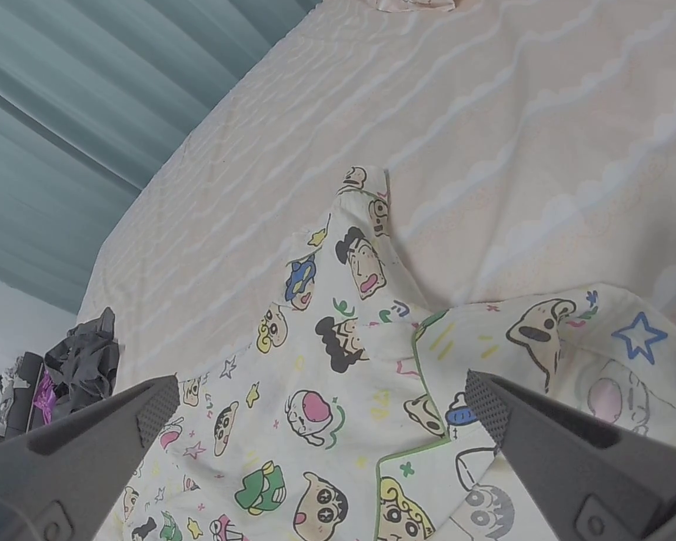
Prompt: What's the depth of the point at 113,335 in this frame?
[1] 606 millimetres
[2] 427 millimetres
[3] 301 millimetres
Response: 1

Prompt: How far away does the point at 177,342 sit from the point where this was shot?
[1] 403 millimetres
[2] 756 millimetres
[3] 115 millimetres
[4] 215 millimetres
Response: 1

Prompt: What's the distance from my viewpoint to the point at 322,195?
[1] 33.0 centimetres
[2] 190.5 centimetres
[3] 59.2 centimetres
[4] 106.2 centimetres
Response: 1

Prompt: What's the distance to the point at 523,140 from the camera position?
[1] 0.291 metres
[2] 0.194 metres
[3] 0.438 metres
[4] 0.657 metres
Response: 2

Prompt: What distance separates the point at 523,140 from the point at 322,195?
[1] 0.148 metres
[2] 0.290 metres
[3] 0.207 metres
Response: 3

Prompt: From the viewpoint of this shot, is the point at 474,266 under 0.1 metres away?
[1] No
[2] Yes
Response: 1

